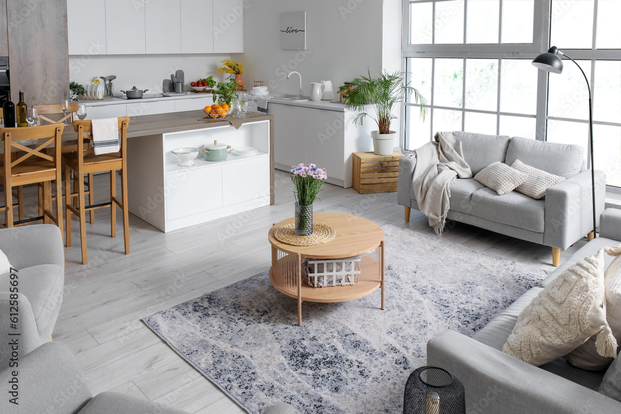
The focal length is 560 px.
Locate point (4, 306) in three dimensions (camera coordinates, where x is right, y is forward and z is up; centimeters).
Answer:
(-112, 205, -37)

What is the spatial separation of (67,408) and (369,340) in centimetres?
160

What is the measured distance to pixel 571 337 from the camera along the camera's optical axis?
70.6 inches

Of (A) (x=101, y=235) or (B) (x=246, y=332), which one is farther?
(A) (x=101, y=235)

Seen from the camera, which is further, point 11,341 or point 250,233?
point 250,233

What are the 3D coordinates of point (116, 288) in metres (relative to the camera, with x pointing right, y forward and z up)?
(-1.23, 3.53, -0.51)

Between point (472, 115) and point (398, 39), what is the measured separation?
3.92 ft

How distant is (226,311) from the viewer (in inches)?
127

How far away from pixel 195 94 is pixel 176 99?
0.34 metres

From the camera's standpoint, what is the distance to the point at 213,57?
7.46 metres

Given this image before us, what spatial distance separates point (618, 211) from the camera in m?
3.34

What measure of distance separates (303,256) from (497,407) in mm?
1595

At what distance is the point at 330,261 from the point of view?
3.15 metres

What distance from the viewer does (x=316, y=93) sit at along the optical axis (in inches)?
242

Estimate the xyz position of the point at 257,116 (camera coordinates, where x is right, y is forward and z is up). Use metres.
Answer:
(-0.46, 4.89, 0.79)

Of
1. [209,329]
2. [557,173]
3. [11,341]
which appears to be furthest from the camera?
[557,173]

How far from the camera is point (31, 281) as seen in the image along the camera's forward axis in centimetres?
249

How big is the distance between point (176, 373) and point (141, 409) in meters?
0.92

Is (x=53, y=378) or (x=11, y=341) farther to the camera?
(x=11, y=341)

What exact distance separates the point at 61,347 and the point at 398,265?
8.27 feet

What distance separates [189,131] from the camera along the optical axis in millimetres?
4691

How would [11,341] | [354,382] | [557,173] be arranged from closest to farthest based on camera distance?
1. [11,341]
2. [354,382]
3. [557,173]

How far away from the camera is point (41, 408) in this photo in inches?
64.5
